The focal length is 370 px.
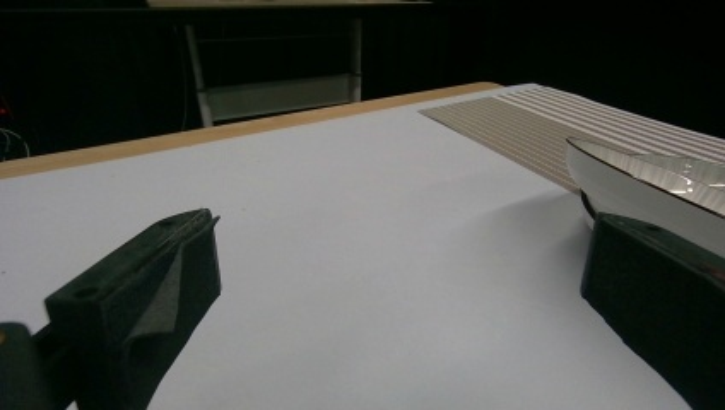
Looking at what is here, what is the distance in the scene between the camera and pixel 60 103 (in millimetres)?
1362

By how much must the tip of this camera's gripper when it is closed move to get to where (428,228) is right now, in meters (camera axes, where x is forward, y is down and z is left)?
(0.188, 0.011, -0.043)

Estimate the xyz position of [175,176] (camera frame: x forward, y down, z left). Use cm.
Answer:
(36.1, -2.8, 18.3)

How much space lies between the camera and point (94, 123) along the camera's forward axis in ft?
4.634

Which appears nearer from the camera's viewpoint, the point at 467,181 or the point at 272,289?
the point at 272,289

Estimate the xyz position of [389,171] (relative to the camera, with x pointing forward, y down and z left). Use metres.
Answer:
(0.380, -0.035, -0.027)

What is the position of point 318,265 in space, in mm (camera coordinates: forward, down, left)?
(260, 42, 31)

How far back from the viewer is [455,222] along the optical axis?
1.014 feet

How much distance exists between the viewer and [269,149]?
41.9 centimetres

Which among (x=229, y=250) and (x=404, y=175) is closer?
(x=229, y=250)

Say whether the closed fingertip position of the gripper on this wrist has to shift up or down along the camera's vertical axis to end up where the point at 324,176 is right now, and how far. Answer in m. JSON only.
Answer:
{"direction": "up", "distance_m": 0.036}

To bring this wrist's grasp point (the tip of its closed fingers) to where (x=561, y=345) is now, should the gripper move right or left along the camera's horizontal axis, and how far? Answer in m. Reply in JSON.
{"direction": "right", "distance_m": 0.104}

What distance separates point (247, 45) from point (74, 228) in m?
1.495

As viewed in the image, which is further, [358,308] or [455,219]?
[455,219]

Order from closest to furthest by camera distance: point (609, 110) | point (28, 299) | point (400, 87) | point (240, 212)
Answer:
point (28, 299)
point (240, 212)
point (609, 110)
point (400, 87)

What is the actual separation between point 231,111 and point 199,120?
14.4 cm

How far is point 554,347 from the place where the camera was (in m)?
0.209

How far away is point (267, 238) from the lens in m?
0.283

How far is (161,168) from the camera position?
375mm

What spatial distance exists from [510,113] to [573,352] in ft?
1.310

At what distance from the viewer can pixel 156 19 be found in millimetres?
1001

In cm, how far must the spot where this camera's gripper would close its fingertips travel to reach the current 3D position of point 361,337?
11.9

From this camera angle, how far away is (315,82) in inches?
70.53

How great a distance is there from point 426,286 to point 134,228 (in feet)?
0.752

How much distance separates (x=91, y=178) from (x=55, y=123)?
1407mm

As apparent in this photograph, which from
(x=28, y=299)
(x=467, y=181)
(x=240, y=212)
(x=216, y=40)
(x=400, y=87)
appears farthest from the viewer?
(x=400, y=87)

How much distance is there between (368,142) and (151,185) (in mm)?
232
